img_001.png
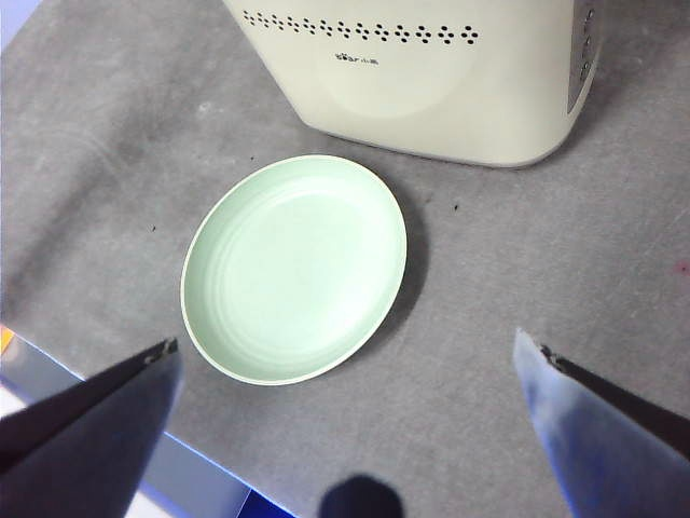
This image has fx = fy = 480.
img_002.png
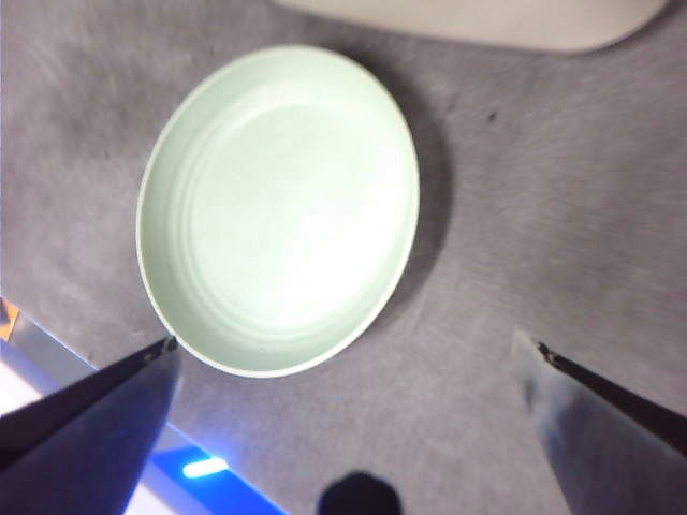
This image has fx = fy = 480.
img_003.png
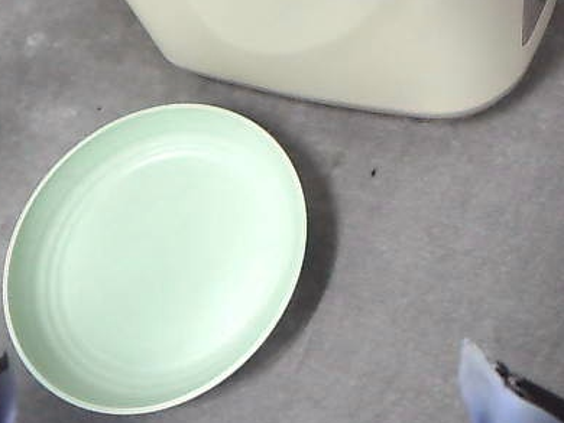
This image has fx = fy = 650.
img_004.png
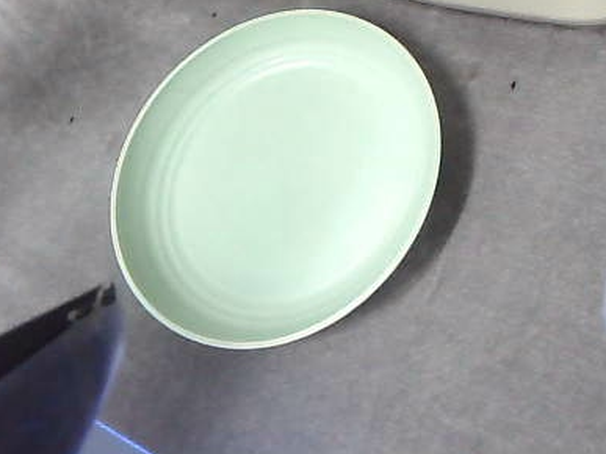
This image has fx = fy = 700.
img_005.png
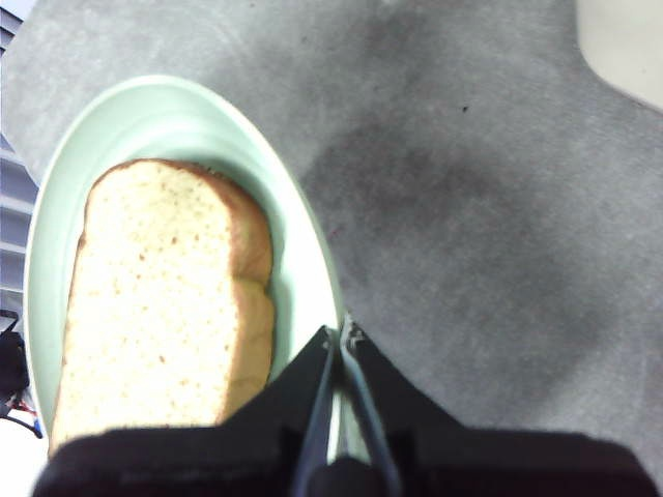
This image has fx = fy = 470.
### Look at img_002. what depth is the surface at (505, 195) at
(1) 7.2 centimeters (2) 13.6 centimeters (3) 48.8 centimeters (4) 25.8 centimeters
(4) 25.8 centimeters

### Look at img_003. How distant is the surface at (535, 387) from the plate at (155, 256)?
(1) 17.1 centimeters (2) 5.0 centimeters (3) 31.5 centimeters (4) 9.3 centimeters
(3) 31.5 centimeters

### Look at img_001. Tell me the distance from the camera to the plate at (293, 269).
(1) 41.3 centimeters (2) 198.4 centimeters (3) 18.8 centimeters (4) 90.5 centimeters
(1) 41.3 centimeters

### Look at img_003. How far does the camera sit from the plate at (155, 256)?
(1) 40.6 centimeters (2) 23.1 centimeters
(1) 40.6 centimeters

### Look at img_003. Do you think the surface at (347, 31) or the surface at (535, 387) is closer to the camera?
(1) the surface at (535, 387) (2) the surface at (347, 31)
(1) the surface at (535, 387)

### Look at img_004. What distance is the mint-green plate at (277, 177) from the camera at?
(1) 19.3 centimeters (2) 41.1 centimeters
(2) 41.1 centimeters

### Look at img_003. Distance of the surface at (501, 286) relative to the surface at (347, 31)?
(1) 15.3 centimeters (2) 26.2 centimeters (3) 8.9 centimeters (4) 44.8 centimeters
(1) 15.3 centimeters

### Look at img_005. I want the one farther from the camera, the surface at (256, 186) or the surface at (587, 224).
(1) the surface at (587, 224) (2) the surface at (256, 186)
(1) the surface at (587, 224)

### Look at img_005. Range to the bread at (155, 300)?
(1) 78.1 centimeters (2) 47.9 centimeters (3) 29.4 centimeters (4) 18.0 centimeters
(4) 18.0 centimeters

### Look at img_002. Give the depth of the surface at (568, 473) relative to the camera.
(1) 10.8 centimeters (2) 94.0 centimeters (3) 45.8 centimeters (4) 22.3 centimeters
(1) 10.8 centimeters

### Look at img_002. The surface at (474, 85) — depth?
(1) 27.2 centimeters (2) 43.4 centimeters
(1) 27.2 centimeters

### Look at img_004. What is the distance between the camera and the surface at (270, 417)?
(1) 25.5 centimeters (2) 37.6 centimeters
(2) 37.6 centimeters

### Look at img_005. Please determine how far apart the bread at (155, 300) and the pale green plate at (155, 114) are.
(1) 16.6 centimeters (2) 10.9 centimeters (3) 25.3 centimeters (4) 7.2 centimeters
(4) 7.2 centimeters

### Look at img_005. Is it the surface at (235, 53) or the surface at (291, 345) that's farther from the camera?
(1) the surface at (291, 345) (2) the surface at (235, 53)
(2) the surface at (235, 53)

